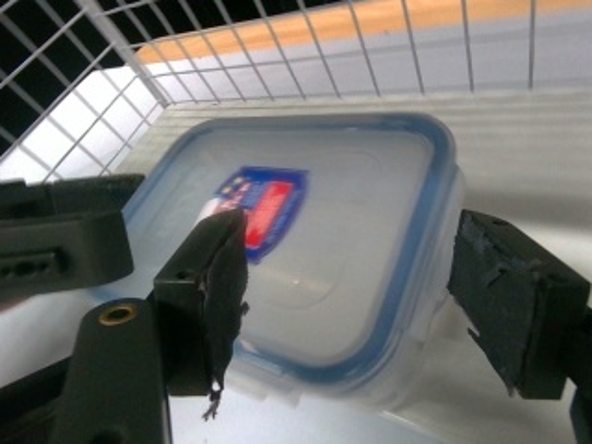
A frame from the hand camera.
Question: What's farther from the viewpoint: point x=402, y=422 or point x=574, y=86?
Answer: Point x=574, y=86

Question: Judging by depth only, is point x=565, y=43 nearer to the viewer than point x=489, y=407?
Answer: No

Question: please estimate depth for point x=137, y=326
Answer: 6.3 cm

